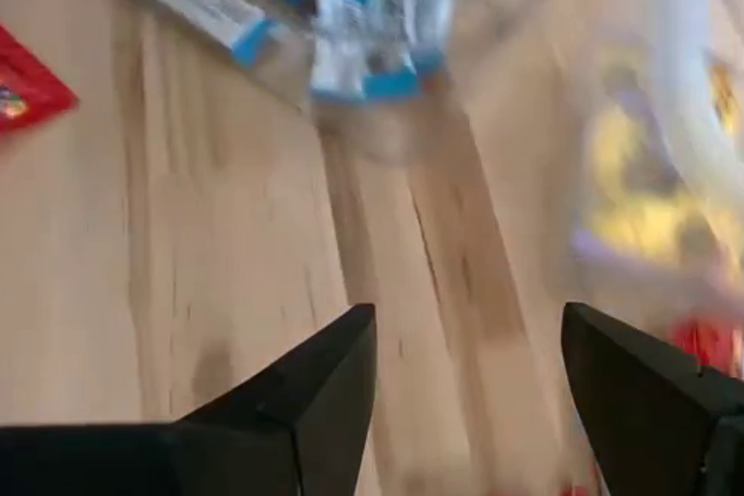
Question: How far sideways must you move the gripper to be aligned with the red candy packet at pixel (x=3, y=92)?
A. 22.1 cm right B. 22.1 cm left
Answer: B

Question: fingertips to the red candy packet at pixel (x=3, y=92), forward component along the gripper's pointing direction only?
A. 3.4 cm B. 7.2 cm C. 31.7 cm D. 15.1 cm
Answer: D

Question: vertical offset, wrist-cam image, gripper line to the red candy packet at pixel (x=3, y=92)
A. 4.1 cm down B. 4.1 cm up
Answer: B

